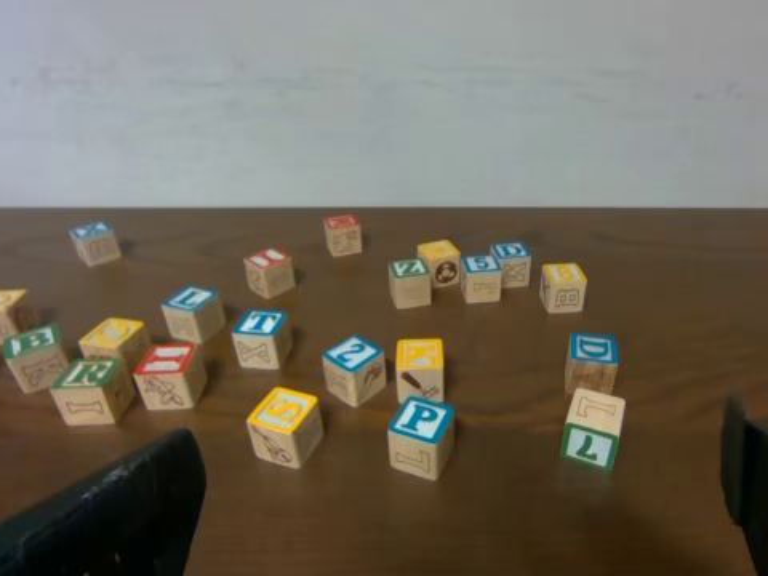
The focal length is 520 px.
As seen in the photo, from the patterned cube at (352, 360) the gripper is off to the right.
compared to the yellow-faced cube at (0, 314), the patterned cube at (352, 360) is more to the right in this shot.
